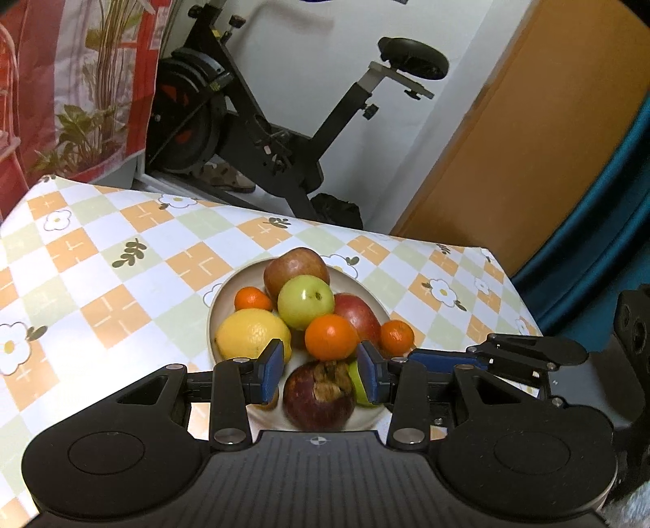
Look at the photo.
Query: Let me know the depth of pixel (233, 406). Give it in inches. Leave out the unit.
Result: 3
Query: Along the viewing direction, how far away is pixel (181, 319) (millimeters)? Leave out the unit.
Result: 262
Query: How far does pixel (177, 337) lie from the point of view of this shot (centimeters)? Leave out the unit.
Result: 25
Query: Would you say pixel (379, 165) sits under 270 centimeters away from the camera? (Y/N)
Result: Y
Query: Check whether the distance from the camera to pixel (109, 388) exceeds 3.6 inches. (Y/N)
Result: Y
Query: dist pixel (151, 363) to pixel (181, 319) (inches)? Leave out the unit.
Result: 2
